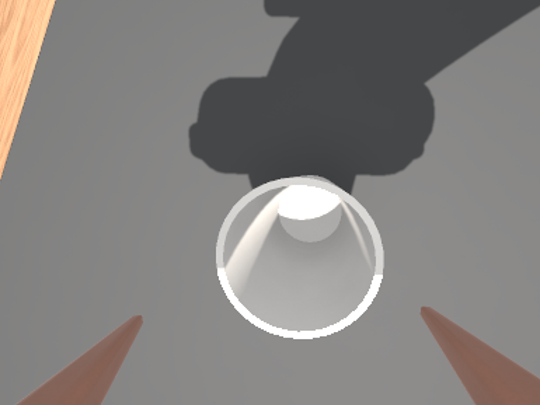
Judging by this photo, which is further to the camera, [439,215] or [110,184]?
[110,184]

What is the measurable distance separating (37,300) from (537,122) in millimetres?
360

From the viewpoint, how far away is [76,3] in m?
0.266

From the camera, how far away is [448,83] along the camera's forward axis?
24.3 centimetres

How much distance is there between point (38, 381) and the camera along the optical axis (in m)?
0.320

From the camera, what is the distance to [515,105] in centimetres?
24.0

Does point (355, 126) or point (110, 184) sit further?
point (110, 184)

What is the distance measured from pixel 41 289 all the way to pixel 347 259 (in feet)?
0.772

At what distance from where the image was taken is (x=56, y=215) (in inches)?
11.54

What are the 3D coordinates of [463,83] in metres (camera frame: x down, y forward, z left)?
(-0.070, 0.242, -0.113)

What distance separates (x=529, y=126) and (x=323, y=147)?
4.73 inches

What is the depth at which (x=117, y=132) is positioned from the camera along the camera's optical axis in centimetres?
27.7

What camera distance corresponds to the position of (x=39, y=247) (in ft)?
0.982

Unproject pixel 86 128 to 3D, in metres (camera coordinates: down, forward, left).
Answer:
(-0.050, 0.279, 0.124)

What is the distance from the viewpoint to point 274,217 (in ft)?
0.830

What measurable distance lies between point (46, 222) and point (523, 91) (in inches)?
12.67

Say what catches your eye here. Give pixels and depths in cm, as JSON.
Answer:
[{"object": "cup", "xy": [299, 257], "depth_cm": 24.1}]
